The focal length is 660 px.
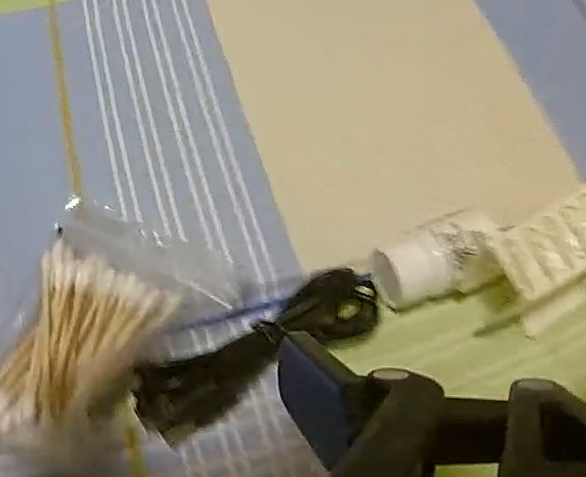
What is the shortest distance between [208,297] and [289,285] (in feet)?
0.10

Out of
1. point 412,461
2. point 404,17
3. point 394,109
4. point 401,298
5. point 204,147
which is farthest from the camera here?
point 404,17

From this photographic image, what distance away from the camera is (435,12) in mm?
334

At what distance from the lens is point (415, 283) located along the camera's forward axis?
9.53 inches

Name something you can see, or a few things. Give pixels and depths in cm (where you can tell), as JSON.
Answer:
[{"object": "small white bottle", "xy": [426, 263], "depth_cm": 24.3}, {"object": "white ribbed holder", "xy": [573, 231], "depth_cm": 23.7}, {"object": "black cable", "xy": [248, 343]}]

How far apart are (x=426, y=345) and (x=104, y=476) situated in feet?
0.42

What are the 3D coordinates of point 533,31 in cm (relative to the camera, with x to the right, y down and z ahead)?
(13.8, -10.9, 34.1)

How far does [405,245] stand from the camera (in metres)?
0.25

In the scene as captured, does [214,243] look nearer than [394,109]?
Yes

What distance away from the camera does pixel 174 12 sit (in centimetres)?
30.7

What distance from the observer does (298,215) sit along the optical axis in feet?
0.88

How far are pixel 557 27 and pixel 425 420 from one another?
32.1 centimetres

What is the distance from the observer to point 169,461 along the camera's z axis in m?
0.22

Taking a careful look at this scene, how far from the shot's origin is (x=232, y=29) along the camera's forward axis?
30.7 centimetres

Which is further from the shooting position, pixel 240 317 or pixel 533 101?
pixel 533 101

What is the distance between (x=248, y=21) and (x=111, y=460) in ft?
0.69

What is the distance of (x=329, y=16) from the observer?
320mm

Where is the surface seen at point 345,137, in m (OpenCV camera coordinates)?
(0.023, -0.043, 0.289)
